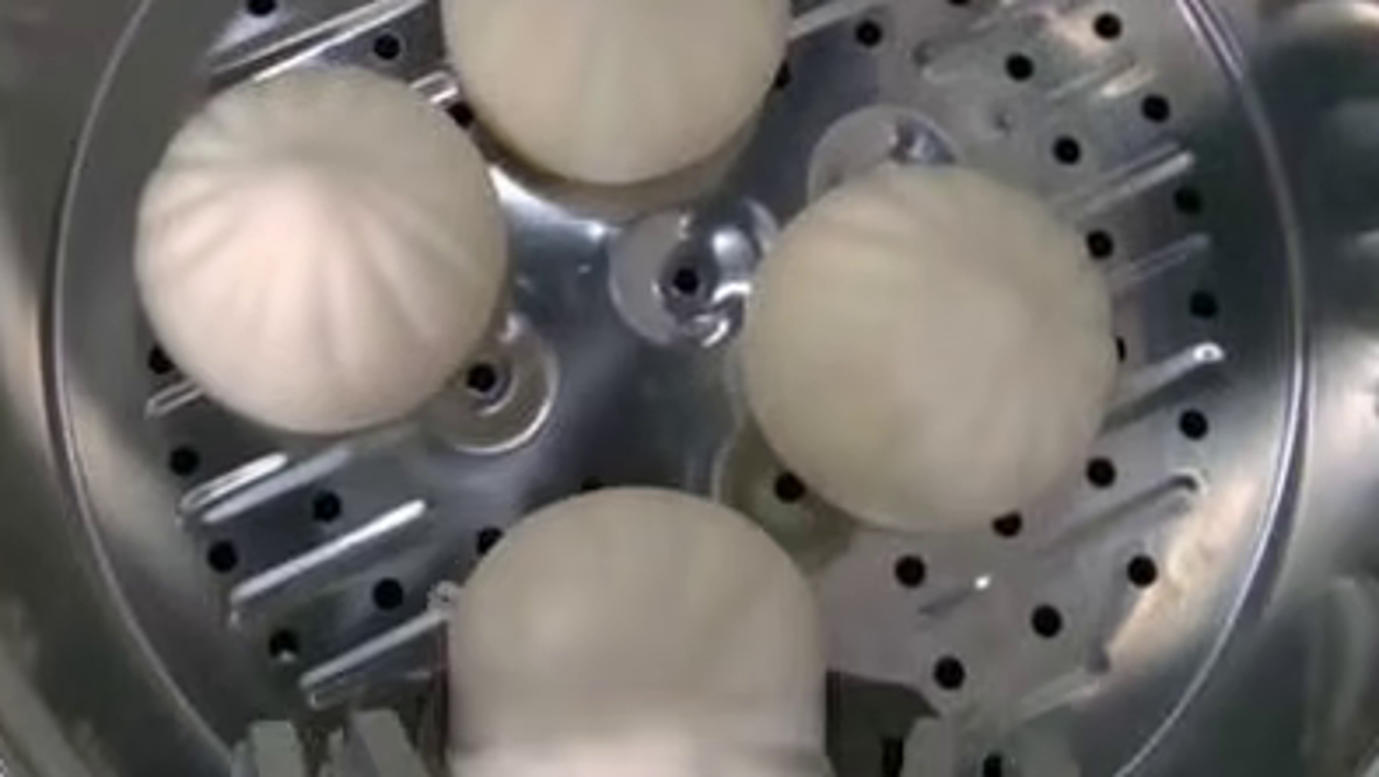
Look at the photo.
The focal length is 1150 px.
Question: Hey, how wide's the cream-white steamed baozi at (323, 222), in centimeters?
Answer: 7.2

